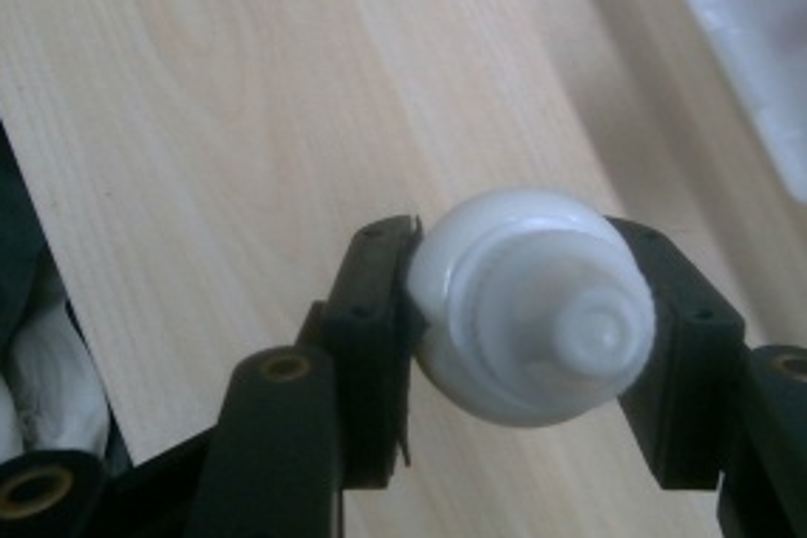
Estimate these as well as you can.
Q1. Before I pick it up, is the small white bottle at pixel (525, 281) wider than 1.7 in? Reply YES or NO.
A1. NO

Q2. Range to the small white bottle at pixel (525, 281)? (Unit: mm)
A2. It's roughly 70 mm from the lens.

